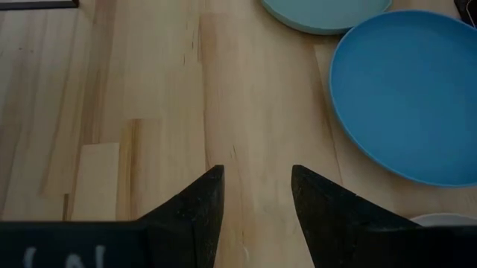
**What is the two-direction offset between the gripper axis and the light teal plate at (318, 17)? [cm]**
Right 8.8 cm / up 9.4 cm

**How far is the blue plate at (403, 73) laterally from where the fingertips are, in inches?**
Right 7.0 in

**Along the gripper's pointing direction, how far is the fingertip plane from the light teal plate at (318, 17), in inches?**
9.5 in

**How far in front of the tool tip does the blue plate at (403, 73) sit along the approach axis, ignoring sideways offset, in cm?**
18.9 cm

